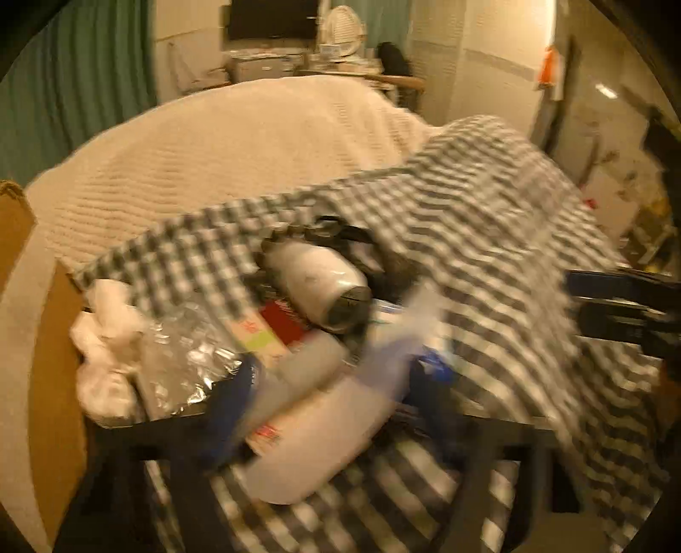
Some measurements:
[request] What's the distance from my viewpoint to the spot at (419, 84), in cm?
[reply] roughly 117.3 centimetres
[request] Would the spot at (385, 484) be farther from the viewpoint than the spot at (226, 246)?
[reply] no
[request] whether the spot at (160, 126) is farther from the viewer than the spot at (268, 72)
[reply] no
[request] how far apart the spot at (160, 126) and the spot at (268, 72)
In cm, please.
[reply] roughly 156.1 centimetres
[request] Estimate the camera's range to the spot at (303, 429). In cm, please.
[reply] roughly 11.2 centimetres
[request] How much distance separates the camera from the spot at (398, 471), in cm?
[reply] roughly 10.3 centimetres
